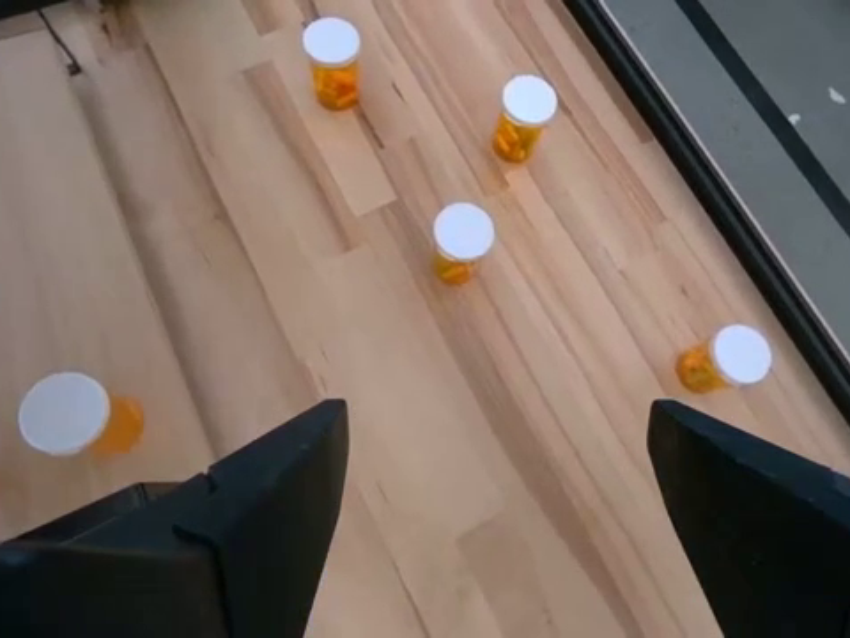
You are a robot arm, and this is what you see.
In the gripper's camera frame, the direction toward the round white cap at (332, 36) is up.
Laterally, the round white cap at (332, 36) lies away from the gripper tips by 10.8 cm to the left.
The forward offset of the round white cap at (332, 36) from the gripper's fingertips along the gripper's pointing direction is 41.8 cm.
